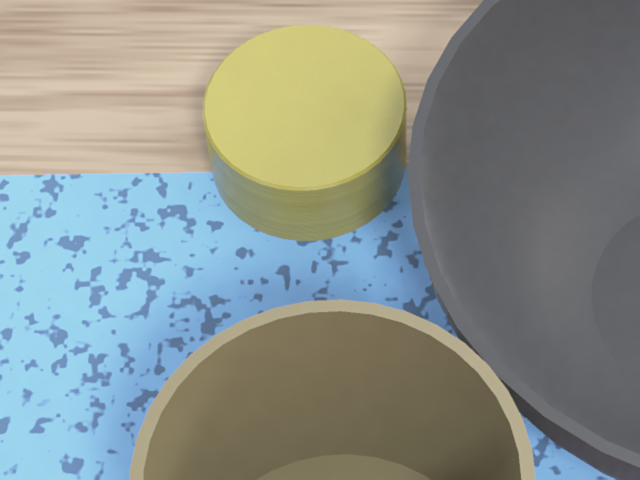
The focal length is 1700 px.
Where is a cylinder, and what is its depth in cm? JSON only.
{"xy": [306, 132], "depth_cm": 47.4}
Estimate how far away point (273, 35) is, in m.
0.493
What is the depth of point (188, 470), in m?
0.405
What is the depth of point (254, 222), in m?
0.487
